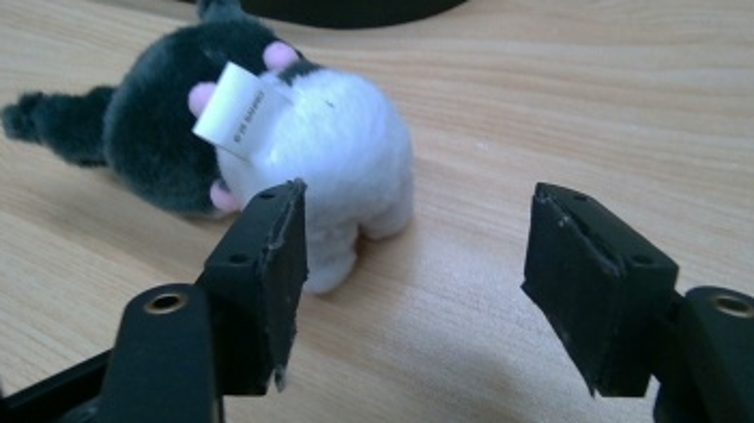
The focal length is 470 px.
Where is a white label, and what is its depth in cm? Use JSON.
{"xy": [237, 121], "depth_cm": 10.5}
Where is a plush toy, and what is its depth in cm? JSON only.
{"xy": [334, 142], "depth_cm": 11.0}
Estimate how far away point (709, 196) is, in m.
0.147
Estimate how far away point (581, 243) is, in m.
0.080
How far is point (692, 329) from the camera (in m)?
0.063
